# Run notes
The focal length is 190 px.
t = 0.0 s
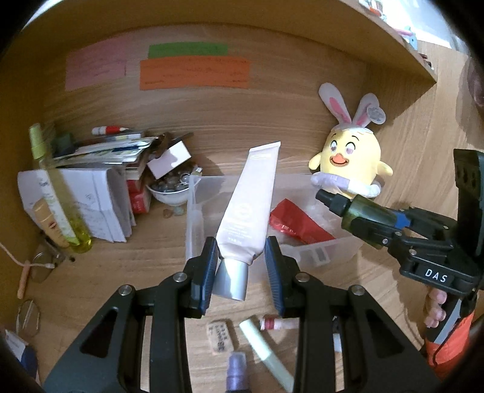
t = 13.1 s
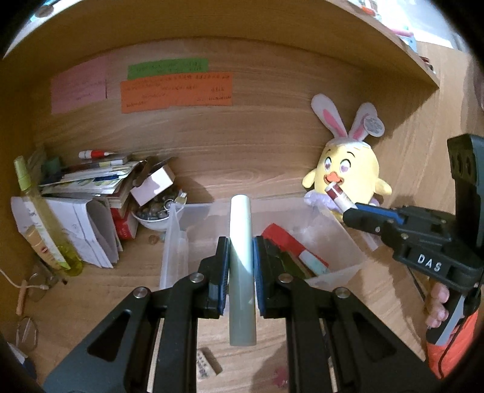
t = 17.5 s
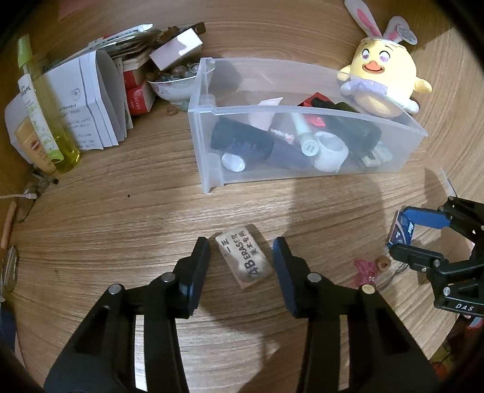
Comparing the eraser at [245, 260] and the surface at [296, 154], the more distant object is the surface at [296, 154].
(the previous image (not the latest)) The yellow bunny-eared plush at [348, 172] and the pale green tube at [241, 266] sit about 30 centimeters from each other.
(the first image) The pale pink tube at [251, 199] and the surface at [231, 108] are 27 centimeters apart.
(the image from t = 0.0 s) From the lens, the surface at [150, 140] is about 25 centimeters away.
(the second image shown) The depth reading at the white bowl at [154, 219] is 28 centimeters.
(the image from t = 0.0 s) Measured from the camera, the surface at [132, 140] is 24 centimeters away.
